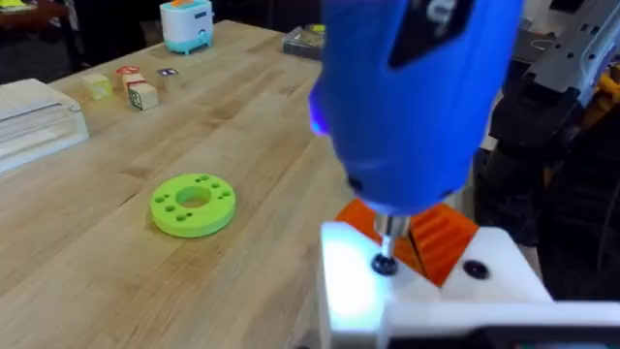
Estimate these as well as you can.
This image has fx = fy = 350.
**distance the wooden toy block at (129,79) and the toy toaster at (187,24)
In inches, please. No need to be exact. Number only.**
9

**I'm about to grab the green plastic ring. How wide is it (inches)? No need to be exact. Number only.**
3

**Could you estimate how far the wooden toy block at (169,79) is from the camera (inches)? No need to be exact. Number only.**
24

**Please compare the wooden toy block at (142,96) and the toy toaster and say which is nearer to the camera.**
wooden toy block

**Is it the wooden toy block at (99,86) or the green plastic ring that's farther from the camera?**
wooden toy block

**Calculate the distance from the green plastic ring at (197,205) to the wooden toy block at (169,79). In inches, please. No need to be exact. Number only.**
12

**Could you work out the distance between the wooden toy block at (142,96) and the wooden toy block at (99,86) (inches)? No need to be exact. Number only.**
3

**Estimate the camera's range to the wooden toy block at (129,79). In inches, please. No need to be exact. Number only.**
23

